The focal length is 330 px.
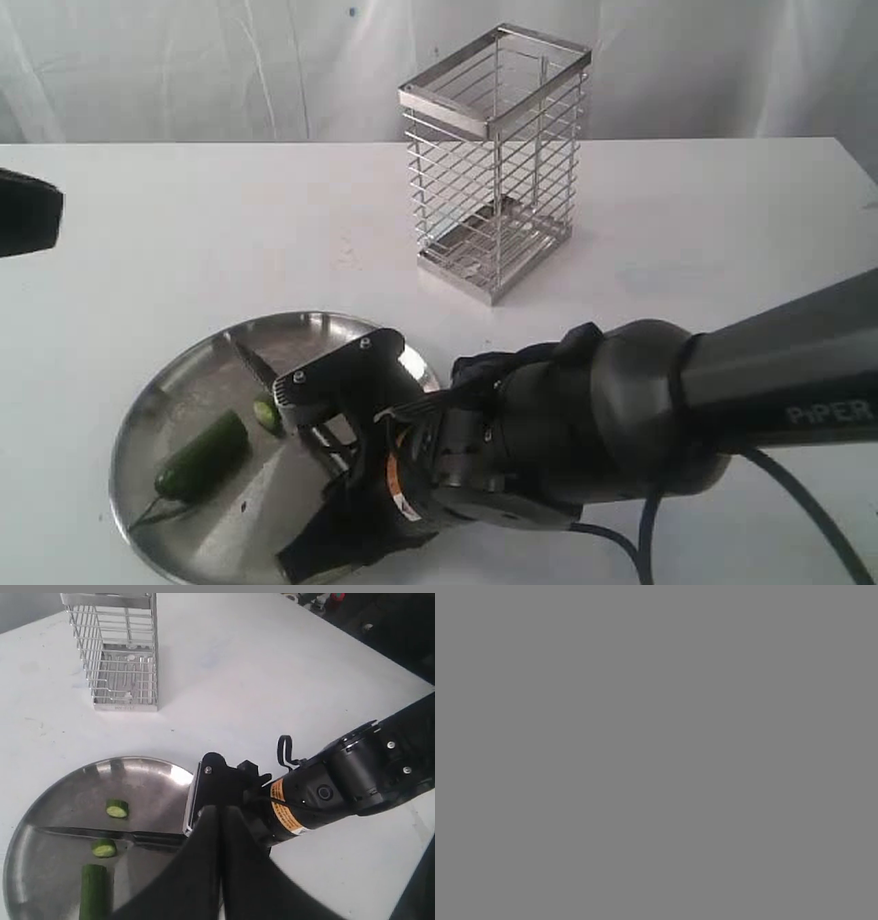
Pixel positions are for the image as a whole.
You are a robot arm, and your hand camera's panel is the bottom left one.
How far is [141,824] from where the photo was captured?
0.430m

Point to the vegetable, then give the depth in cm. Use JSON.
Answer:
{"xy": [93, 900], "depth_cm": 35.7}

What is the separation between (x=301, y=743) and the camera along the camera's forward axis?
551 mm

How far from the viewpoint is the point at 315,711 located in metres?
0.600

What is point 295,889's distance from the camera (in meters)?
0.070

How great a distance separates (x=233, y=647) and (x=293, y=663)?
0.407ft

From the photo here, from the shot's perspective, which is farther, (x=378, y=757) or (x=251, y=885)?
(x=378, y=757)

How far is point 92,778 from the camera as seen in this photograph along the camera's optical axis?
1.501 ft

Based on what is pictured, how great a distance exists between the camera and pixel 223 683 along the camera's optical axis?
0.615 meters

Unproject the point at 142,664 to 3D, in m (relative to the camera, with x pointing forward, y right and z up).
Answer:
(0.602, -0.132, 0.137)

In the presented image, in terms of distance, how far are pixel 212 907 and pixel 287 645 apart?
70.6 centimetres

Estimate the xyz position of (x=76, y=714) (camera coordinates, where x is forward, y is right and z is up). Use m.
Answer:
(0.532, -0.221, 0.042)

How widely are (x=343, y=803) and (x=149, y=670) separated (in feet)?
1.444

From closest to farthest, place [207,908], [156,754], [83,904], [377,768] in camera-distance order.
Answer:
[207,908], [377,768], [83,904], [156,754]

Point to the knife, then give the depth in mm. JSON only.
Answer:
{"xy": [85, 833], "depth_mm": 407}

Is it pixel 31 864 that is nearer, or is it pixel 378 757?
pixel 378 757

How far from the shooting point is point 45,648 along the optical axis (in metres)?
0.615

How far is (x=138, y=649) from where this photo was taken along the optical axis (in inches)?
24.59

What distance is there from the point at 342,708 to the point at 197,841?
1.909 feet
